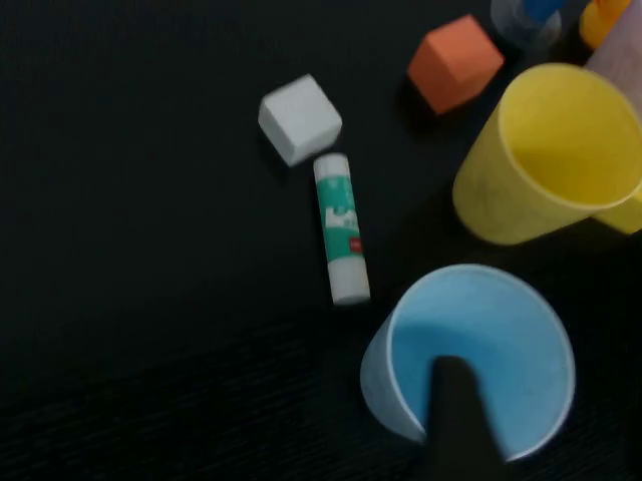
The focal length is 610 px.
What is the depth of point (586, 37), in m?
0.440
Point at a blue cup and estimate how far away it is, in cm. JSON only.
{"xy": [502, 346], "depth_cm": 29.3}
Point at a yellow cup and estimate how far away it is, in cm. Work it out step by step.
Location: (547, 150)
Opposite edges: (509, 244), (608, 81)
Size in pixels = √((608 − 509)² + (244 − 81)²) = 191 px
Real size ≈ 10.2 cm
Distance = focal length × real size / size in pixels = 610 × 10.2 / 191 = 32.6 cm
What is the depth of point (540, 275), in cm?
36.6
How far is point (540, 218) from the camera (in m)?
0.303
